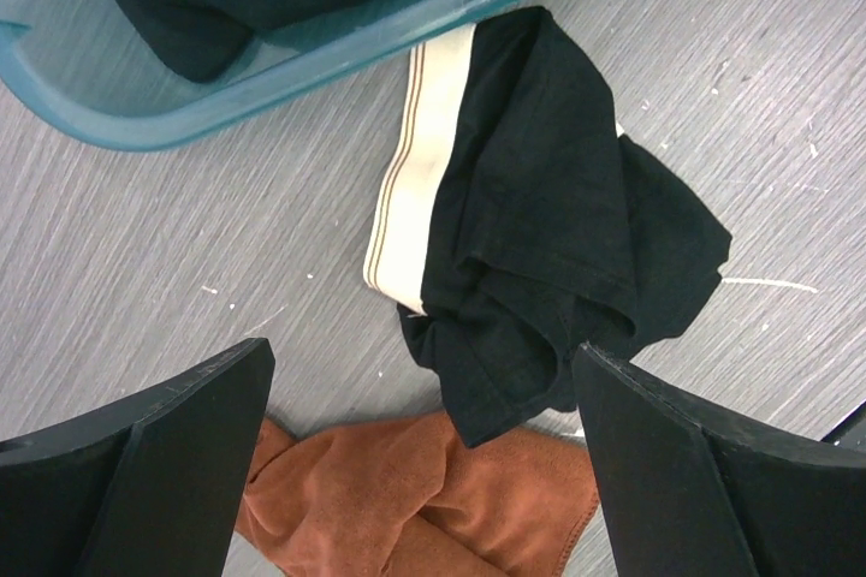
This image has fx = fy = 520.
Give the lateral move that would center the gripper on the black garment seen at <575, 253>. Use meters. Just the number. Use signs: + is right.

0.069

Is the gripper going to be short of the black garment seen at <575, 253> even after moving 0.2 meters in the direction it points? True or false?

false

